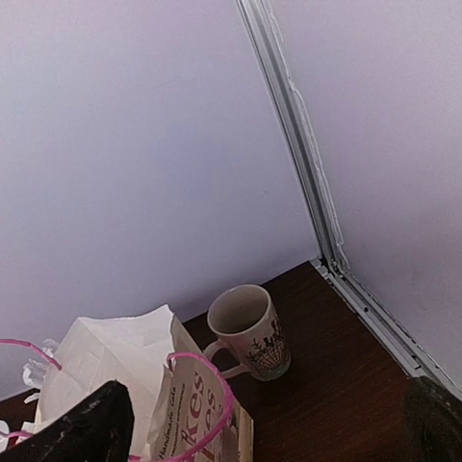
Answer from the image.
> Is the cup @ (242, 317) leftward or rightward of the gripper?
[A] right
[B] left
[B] left
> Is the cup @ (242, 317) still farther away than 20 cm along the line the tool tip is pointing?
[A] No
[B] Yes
[B] Yes
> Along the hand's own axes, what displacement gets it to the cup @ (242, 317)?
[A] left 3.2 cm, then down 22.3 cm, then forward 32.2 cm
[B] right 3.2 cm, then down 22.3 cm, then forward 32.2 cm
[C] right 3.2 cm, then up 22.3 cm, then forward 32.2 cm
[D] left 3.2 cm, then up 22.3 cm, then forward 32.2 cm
[A] left 3.2 cm, then down 22.3 cm, then forward 32.2 cm
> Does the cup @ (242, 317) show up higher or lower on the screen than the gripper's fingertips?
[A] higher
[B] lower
[A] higher
